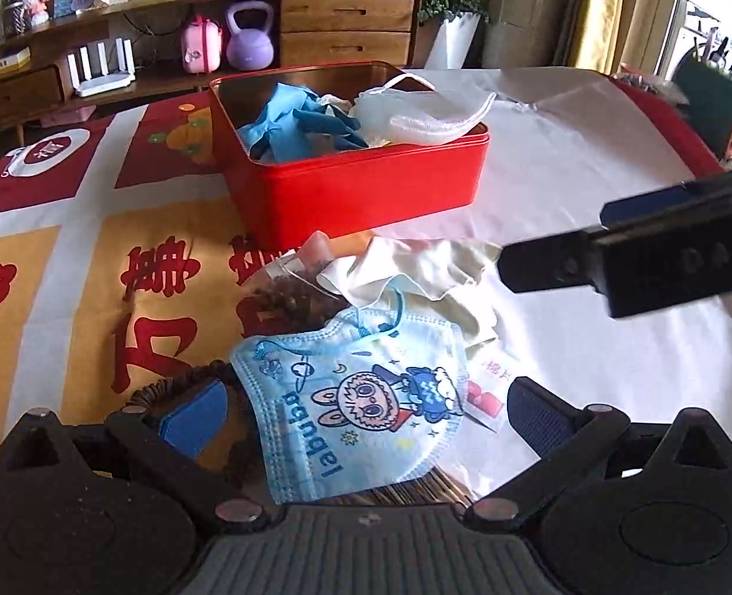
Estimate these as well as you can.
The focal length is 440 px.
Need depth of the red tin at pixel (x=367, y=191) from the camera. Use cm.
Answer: approx. 27.9 centimetres
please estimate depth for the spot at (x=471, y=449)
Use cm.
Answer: approx. 19.6 centimetres
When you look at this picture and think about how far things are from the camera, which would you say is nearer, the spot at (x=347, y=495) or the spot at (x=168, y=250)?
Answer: the spot at (x=347, y=495)
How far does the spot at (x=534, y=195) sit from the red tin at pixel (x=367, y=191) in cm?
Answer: approx. 16.7 centimetres
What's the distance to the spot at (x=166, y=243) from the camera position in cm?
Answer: approx. 27.5 centimetres
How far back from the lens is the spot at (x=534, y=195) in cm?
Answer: approx. 35.7 centimetres
